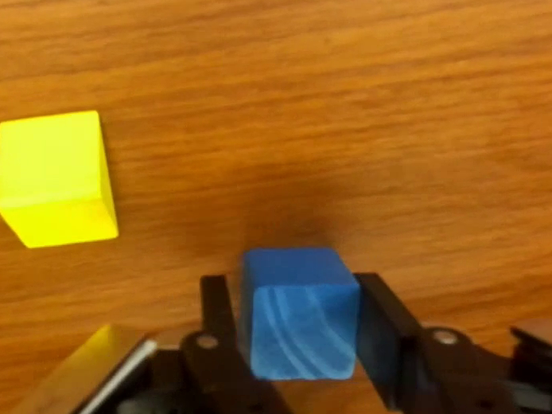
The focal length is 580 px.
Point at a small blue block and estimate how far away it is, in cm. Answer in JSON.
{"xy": [299, 320], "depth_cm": 15.9}
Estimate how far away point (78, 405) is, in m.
0.104
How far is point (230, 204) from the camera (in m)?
0.180
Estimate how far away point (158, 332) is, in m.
0.197
